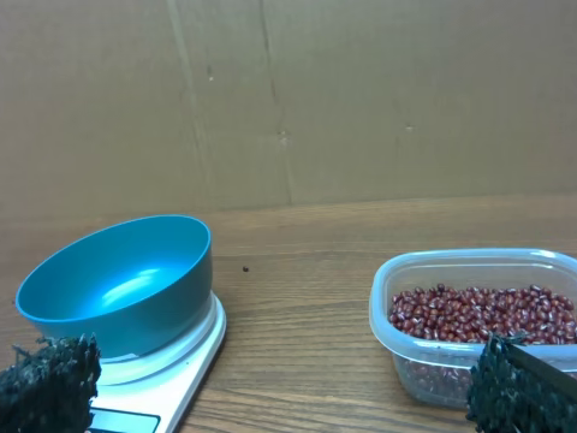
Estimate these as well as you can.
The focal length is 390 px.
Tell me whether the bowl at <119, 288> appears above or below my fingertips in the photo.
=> Above
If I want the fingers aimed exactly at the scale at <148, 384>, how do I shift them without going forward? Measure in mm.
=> Left: 116 mm, then down: 183 mm
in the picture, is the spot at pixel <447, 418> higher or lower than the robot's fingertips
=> Lower
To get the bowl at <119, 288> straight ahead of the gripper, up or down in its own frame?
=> Down
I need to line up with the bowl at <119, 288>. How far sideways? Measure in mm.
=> Left: 182 mm
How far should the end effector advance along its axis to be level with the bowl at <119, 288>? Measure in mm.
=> 266 mm
